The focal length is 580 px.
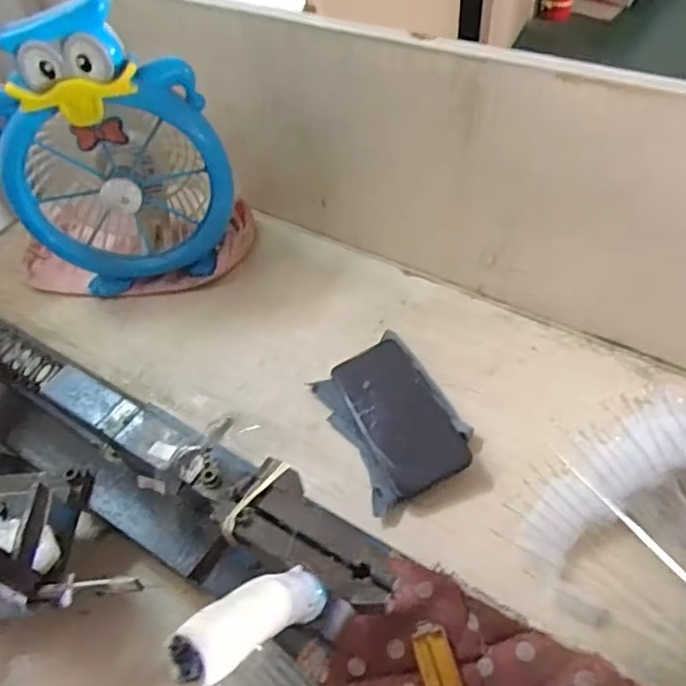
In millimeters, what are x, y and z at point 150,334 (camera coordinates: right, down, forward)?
(-221, -10, 678)

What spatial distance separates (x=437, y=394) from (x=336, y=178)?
0.283 metres

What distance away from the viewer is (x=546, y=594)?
453mm

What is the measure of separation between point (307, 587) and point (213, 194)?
0.486 metres

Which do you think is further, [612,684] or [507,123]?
[507,123]

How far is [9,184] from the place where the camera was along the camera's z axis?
587 mm

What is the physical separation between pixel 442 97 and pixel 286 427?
34.7 centimetres

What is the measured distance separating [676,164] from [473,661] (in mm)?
407

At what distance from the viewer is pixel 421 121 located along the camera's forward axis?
550 millimetres

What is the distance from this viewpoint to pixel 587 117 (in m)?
0.472

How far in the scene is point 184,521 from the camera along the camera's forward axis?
1.533ft

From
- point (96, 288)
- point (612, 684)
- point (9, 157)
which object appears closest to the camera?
point (612, 684)

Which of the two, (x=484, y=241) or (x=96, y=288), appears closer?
(x=484, y=241)

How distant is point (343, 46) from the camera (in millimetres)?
527

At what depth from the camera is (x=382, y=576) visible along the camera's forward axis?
1.062 feet

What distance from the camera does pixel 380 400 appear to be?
573 millimetres

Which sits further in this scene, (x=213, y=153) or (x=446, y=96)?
(x=213, y=153)

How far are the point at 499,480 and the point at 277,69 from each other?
18.20 inches

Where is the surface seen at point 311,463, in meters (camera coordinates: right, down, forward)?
(-0.030, 0.116, 0.563)

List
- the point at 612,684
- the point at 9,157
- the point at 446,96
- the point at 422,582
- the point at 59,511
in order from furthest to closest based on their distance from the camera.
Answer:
the point at 9,157 → the point at 446,96 → the point at 59,511 → the point at 422,582 → the point at 612,684

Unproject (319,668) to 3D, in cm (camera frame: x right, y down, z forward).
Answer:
(-1.6, 22.5, 40.4)

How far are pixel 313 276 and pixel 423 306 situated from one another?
0.464 feet

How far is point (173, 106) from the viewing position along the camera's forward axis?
58.4 cm
